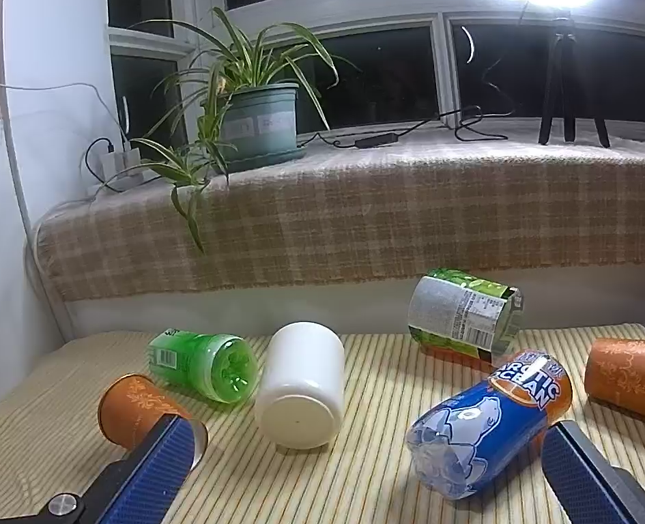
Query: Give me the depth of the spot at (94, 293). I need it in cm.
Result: 60.4 cm
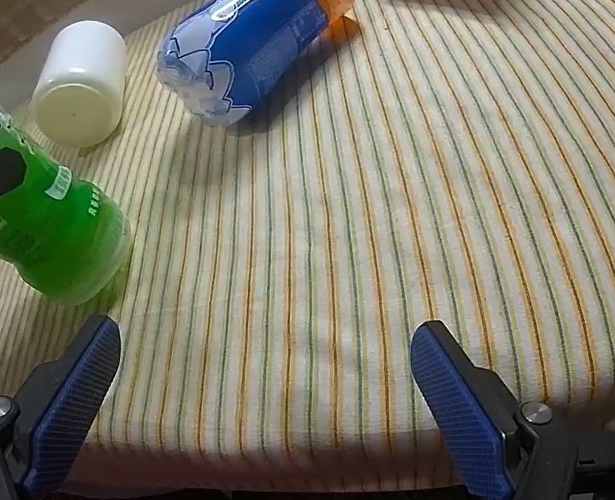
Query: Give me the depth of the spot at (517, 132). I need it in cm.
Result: 18.1 cm
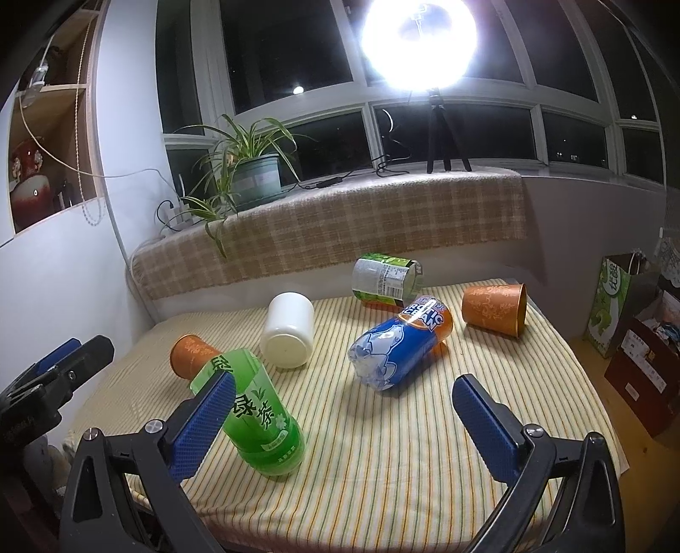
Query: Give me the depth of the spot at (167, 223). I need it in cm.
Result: 67.7 cm
